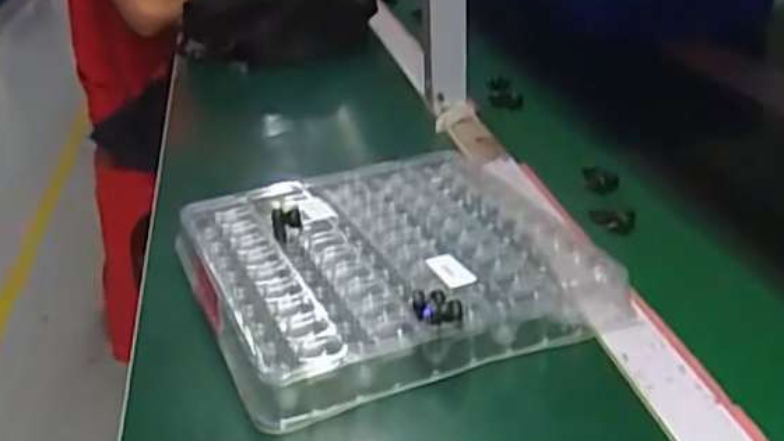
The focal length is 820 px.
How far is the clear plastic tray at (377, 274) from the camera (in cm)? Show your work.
Endpoints: (231, 378), (614, 259)
Physical span ≈ 30.1 cm
Span in the image = √((614 - 231)² + (378 - 259)²) = 401 px
Depth = focal length × physical span / span in the image = 820 × 30.1 / 401 = 61.6 cm
